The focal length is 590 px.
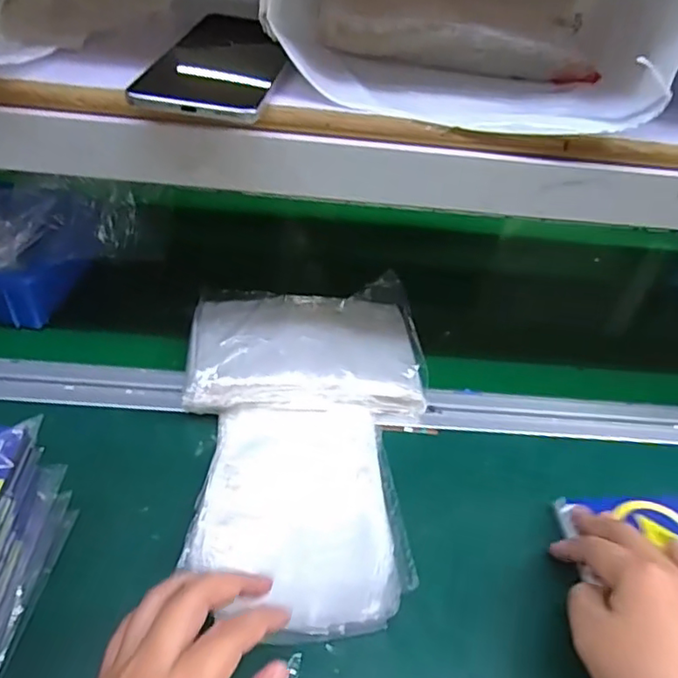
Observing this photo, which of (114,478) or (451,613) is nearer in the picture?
(451,613)

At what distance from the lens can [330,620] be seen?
1.149 ft

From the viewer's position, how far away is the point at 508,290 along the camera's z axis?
91.0cm

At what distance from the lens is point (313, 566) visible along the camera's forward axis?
1.215 ft

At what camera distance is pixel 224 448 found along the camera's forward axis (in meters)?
0.431

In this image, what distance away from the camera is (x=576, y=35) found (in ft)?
1.587

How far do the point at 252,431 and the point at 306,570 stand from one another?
4.47 inches

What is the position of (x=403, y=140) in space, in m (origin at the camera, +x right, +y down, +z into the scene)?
(0.038, -0.119, 0.355)

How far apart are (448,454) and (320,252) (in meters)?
0.490

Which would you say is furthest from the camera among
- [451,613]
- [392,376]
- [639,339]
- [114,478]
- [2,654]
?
[639,339]

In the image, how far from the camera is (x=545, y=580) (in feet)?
1.250

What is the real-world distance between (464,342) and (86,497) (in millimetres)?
665

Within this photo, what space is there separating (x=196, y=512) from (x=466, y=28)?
1.209ft

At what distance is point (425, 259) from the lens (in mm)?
910

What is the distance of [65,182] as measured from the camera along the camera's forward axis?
0.457 meters

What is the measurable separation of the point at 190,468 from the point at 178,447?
0.020m

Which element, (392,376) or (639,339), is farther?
(639,339)

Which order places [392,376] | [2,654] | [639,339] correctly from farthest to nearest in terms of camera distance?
[639,339] > [392,376] > [2,654]

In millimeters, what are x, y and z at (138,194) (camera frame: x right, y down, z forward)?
(-189, -136, 559)

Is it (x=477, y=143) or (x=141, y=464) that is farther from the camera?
(x=141, y=464)

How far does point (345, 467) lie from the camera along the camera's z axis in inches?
16.88

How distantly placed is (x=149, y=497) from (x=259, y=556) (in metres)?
0.095

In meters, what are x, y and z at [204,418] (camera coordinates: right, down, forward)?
(-0.104, 0.061, 0.455)
